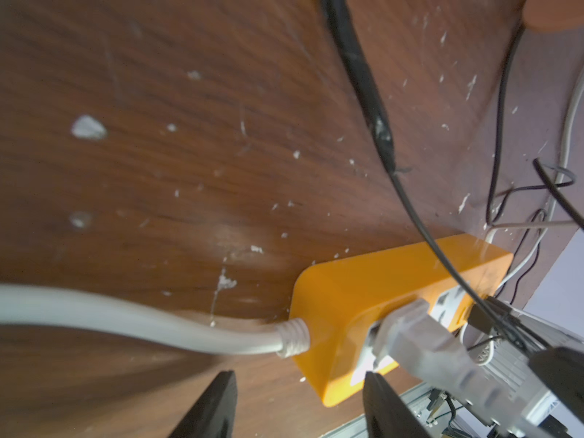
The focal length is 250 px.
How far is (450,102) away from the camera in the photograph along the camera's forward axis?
0.123 meters

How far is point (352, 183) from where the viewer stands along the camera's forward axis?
0.353ft

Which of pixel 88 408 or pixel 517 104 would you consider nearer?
pixel 88 408

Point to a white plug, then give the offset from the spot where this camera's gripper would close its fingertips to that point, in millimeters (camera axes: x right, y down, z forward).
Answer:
(421, 341), offset (45, -12, -6)

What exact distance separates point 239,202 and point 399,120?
0.077 meters

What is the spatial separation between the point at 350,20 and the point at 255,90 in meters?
0.033

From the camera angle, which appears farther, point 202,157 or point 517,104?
point 517,104

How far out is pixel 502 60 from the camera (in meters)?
0.133

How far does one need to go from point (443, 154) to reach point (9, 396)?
0.190 meters

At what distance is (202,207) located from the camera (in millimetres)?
78

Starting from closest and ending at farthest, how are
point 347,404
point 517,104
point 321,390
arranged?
1. point 321,390
2. point 517,104
3. point 347,404

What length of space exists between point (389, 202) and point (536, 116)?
156 millimetres

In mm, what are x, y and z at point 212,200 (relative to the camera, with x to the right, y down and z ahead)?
(-25, -5, 79)

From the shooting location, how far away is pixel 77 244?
6.2 centimetres

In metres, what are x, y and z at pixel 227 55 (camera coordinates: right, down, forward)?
(-0.017, -0.040, 0.067)

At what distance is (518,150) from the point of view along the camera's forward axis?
0.607ft

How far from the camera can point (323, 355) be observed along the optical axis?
0.310ft

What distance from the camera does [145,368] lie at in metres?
0.083
